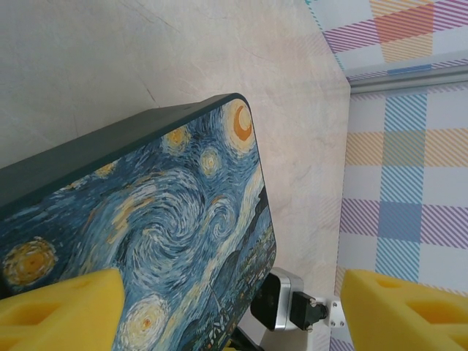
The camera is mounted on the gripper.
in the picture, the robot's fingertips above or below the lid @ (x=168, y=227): below
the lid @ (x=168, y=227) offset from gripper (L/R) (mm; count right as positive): -27
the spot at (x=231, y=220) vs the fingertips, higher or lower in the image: higher
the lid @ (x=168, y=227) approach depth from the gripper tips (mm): 33
